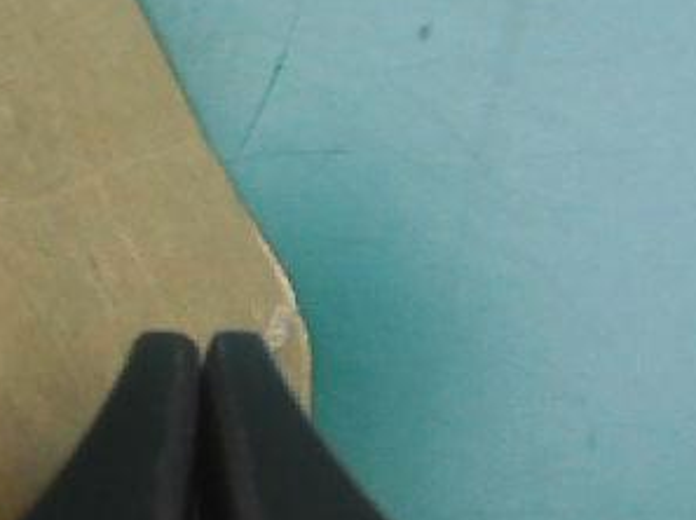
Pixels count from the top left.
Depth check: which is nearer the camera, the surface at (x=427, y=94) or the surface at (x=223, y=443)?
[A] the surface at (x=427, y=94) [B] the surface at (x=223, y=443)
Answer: [B]
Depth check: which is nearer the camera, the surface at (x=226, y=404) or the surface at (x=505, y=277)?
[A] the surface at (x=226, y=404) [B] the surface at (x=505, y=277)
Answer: [A]
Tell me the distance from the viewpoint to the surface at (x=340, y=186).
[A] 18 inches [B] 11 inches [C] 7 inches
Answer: [B]
